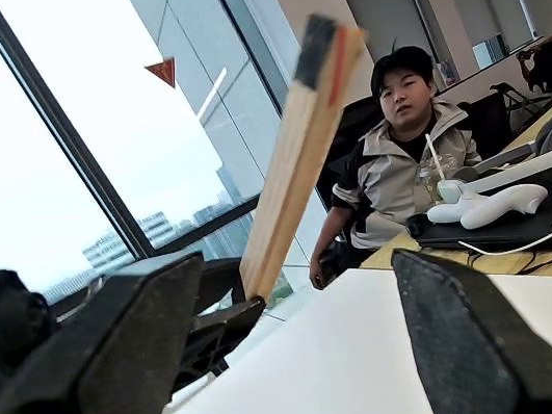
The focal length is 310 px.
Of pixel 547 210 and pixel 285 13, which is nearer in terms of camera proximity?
pixel 547 210

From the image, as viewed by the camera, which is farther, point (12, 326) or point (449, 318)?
point (12, 326)

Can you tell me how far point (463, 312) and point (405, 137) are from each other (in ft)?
3.822

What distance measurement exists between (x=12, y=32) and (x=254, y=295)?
5.944 feet

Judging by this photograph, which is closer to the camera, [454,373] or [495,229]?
[454,373]

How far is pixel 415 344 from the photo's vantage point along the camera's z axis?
0.079m

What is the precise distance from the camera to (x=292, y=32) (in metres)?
1.684

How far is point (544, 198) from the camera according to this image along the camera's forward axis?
503 millimetres

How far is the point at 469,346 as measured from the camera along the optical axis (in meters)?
0.056

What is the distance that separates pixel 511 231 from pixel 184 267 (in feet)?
1.898

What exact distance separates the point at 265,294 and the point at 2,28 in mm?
1821

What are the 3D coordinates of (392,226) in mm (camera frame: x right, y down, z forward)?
(408, 67, 1077)

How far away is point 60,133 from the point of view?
1434 mm

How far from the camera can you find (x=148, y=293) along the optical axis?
63mm

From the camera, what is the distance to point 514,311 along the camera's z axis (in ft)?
0.185

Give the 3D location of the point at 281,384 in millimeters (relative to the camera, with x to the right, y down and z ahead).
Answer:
(7, 265, 448)

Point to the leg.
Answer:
(297,147)

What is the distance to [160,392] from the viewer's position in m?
0.064
